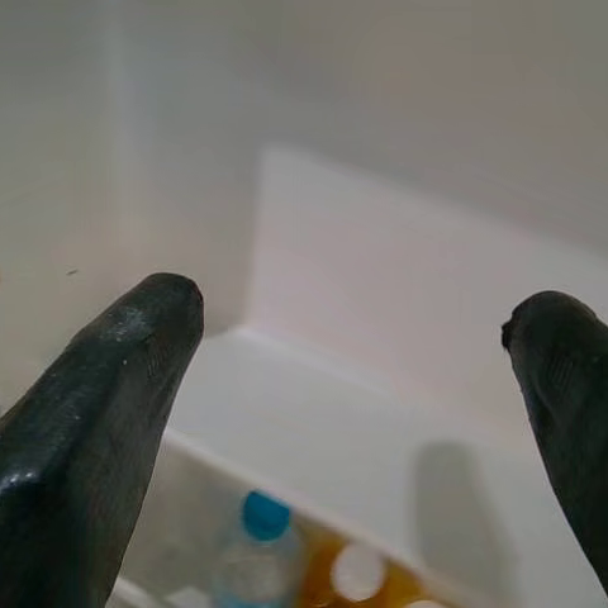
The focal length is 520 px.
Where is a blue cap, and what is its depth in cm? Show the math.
Pixel: (265, 517)
Opposite edges: (241, 508), (287, 531)
Size in pixels = √((287 − 241)² + (531 − 508)²) = 51 px
True size ≈ 3.4 cm
Distance from the camera = focal length × true size ÷ size in pixels = 520 × 3.4 ÷ 51 = 34.7 cm
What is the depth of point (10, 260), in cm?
19.6
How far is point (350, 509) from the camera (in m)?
0.185
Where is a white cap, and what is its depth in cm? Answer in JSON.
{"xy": [357, 571], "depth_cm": 29.3}
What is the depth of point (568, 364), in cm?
8.0
